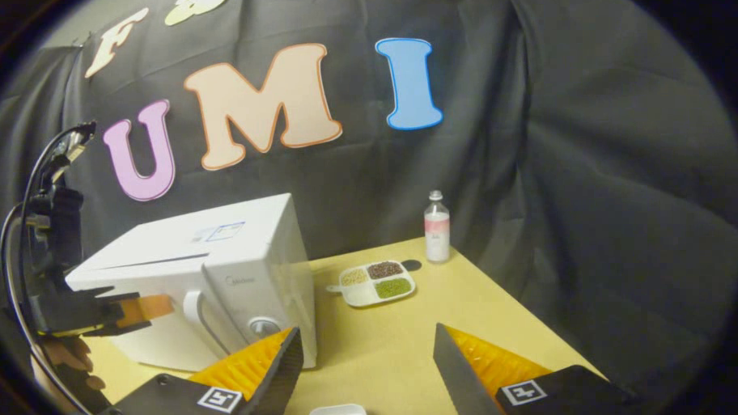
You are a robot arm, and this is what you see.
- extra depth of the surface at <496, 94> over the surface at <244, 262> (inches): 16.0
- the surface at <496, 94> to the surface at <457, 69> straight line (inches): 6.1
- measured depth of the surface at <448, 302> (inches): 18.6
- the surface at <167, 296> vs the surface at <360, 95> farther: surface at <360, 95>
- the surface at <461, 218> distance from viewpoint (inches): 30.7
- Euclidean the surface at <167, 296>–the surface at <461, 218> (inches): 30.8
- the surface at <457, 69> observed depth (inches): 24.3
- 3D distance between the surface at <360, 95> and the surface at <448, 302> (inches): 23.0
